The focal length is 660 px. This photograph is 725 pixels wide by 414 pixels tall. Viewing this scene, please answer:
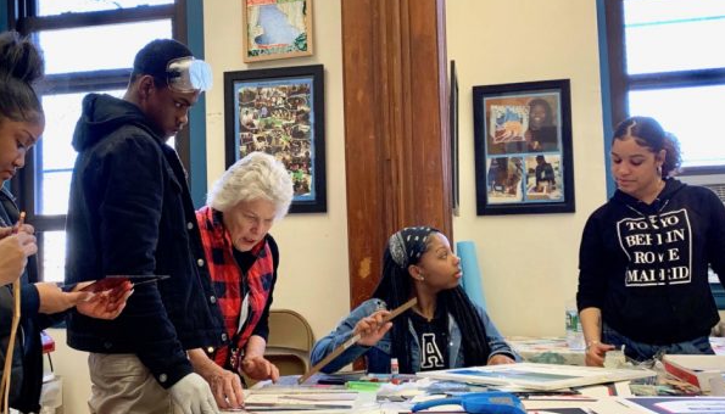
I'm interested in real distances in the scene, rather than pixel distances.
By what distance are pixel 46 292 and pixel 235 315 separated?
0.55 metres

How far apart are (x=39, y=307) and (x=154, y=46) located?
0.56 meters

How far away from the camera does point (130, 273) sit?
3.78ft

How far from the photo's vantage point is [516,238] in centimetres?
305

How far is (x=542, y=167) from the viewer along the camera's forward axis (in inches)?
118

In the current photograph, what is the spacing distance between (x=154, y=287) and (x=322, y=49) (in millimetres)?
1582

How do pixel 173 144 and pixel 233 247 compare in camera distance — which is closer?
pixel 233 247

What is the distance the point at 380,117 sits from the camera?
7.22 ft

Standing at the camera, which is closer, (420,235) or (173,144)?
(420,235)

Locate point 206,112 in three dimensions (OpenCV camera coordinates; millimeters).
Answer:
(-631, -382, 2676)

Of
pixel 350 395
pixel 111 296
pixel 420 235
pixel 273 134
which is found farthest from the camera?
pixel 273 134

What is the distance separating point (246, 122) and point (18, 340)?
160cm

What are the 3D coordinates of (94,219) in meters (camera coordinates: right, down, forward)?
(-0.49, 0.02, 1.21)

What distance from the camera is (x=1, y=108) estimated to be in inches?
42.2

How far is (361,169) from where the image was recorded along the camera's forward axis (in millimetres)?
2235

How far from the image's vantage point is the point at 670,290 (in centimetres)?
169

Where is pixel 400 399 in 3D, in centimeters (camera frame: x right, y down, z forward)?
(7, 33, 114)

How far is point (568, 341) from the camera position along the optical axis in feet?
8.65

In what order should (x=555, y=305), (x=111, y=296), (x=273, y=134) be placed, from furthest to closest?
(x=555, y=305) → (x=273, y=134) → (x=111, y=296)

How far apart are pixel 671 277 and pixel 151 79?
135 centimetres

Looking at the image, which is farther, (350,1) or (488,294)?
(488,294)

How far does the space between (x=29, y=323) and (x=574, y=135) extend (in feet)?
8.06

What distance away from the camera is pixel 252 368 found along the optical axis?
58.3 inches
